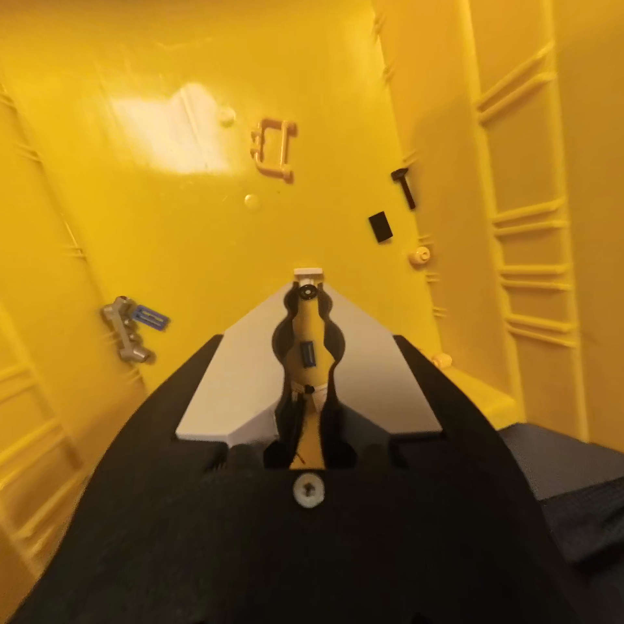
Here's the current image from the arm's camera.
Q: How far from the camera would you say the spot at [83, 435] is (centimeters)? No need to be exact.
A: 11
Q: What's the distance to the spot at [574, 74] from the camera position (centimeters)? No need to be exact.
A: 8
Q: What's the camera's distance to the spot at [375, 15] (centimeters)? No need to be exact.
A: 14
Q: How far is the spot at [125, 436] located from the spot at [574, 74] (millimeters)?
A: 159
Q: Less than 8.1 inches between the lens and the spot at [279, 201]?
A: yep
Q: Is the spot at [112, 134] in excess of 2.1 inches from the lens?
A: yep
